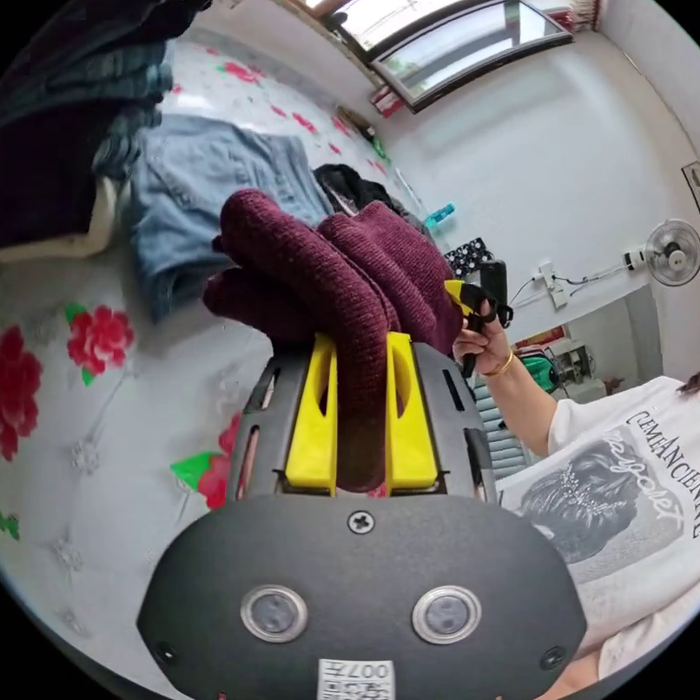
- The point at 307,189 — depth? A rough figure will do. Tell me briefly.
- Depth: 49 centimetres.
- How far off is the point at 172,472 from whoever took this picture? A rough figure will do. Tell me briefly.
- Roughly 26 centimetres.
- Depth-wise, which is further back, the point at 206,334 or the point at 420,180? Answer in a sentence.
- I'd go with the point at 420,180.
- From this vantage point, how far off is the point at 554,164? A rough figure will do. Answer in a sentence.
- Its depth is about 112 centimetres.
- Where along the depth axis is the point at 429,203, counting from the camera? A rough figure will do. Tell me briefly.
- Around 184 centimetres.
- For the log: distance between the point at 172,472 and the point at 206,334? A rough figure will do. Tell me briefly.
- Around 22 centimetres, point to point.
